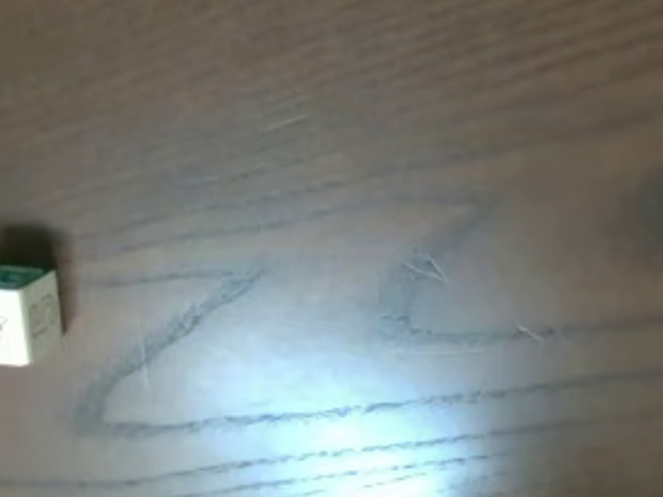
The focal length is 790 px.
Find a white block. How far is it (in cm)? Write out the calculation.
Pixel: (3, 297)
Endpoints: (4, 266), (4, 363)
Apparent span = 363 - 266 = 97 px
Physical span ~ 3.7 cm
Distance from the camera = focal length * physical span / apparent span = 790 * 3.7 / 97 = 30.1 cm
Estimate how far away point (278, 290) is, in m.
0.298
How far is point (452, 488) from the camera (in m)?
0.318
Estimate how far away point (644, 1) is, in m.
0.239
